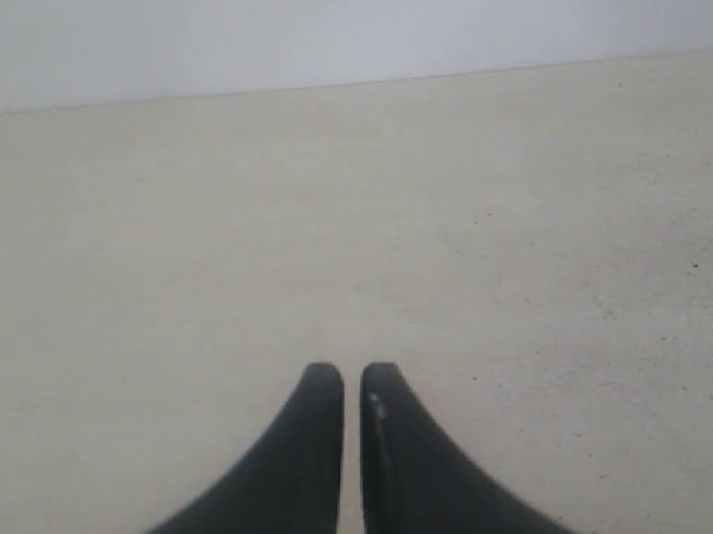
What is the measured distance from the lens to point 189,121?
640mm

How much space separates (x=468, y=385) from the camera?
0.348 meters

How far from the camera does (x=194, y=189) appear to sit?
53.5 cm

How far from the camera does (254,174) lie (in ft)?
1.787

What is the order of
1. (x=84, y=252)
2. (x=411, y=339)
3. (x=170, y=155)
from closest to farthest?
1. (x=411, y=339)
2. (x=84, y=252)
3. (x=170, y=155)

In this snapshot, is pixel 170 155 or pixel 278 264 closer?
pixel 278 264

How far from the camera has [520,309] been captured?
390mm

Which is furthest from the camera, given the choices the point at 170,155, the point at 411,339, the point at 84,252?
the point at 170,155

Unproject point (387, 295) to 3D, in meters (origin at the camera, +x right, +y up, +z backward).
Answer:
(0.018, -0.017, -0.410)

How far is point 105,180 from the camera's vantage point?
22.11 inches

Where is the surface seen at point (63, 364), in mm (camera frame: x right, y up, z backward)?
(-163, -54, -392)

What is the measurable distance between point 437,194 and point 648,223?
5.48 inches

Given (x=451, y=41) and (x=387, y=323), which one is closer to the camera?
(x=387, y=323)

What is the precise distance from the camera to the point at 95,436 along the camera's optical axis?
0.347 meters

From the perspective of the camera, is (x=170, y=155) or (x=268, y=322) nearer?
(x=268, y=322)

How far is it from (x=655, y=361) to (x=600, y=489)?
8.5cm

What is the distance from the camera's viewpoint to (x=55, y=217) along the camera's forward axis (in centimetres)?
52.2

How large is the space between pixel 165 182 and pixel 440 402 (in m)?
0.313

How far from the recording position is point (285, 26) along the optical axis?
2.110ft

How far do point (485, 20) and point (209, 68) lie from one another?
0.263 m

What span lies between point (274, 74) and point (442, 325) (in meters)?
0.381

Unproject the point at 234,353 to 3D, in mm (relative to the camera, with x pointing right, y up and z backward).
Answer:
(-67, -47, -384)

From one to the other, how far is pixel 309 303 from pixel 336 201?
0.114 metres
